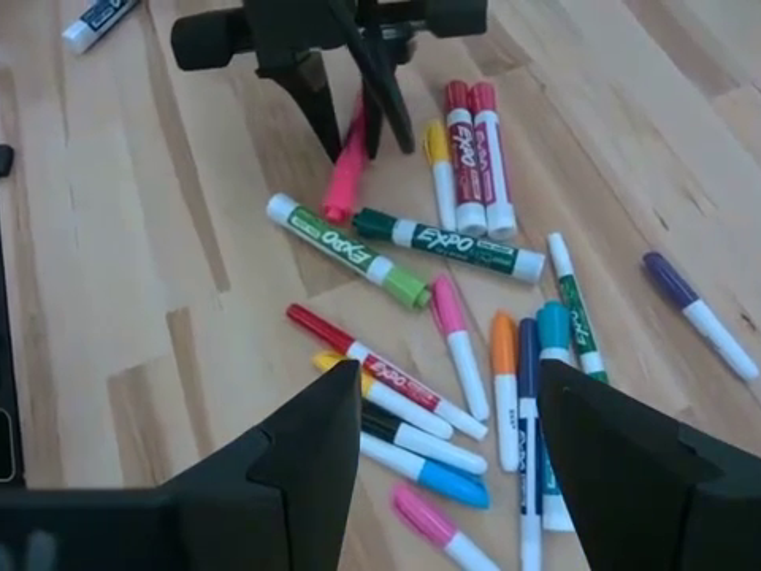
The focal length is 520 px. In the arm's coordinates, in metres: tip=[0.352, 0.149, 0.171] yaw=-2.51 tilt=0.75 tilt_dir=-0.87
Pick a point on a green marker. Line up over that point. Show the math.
Green marker: pixel (409, 291)
Where the gripper would land: (440, 450)
Offset right in the picture ≈ -0.017 m
Offset up in the picture ≈ 0.090 m
Picture right, in the arm's axes = (cos(yaw), sin(yaw)) = (cos(-2.51), sin(-2.51)) = (-0.807, -0.590)
Picture up, in the arm's axes = (-sin(yaw), cos(yaw)) = (0.590, -0.807)
Move = offset right × picture right + offset up × picture up = -0.017 × (-0.807, -0.590) + 0.090 × (0.590, -0.807) = (0.067, -0.063) m
Goal = tip + move = (0.352, 0.149) + (0.067, -0.063) = (0.419, 0.086) m
Length of the move = √(0.067² + (-0.063)²) = 0.092 m
Already lined up (within 0.02 m)? 0.092 ≥ 0.02, so no
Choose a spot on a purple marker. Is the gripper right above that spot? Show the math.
Purple marker: pixel (671, 283)
Where the gripper would land: (440, 450)
Offset right in the picture ≈ 0.138 m
Offset up in the picture ≈ 0.094 m
Picture right, in the arm's axes = (cos(yaw), sin(yaw)) = (cos(-2.51), sin(-2.51)) = (-0.807, -0.590)
Picture up, in the arm's axes = (-sin(yaw), cos(yaw)) = (0.590, -0.807)
Move = offset right × picture right + offset up × picture up = 0.138 × (-0.807, -0.590) + 0.094 × (0.590, -0.807) = (-0.056, -0.157) m
Goal = tip + move = (0.352, 0.149) + (-0.056, -0.157) = (0.296, -0.008) m
Length of the move = √((-0.056)² + (-0.157)²) = 0.167 m
Lined up (within 0.02 m)? 0.167 ≥ 0.02, so no
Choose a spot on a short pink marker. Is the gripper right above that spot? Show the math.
Short pink marker: pixel (340, 199)
Where the gripper would land: (440, 450)
Offset right in the picture ≈ -0.061 m
Offset up in the picture ≈ 0.152 m
Picture right, in the arm's axes = (cos(yaw), sin(yaw)) = (cos(-2.51), sin(-2.51)) = (-0.807, -0.590)
Picture up, in the arm's axes = (-sin(yaw), cos(yaw)) = (0.590, -0.807)
Move = offset right × picture right + offset up × picture up = -0.061 × (-0.807, -0.590) + 0.152 × (0.590, -0.807) = (0.139, -0.087) m
Goal = tip + move = (0.352, 0.149) + (0.139, -0.087) = (0.491, 0.062) m
Length of the move = √(0.139² + (-0.087)²) = 0.164 m
Lined up (within 0.02 m)? 0.164 ≥ 0.02, so no
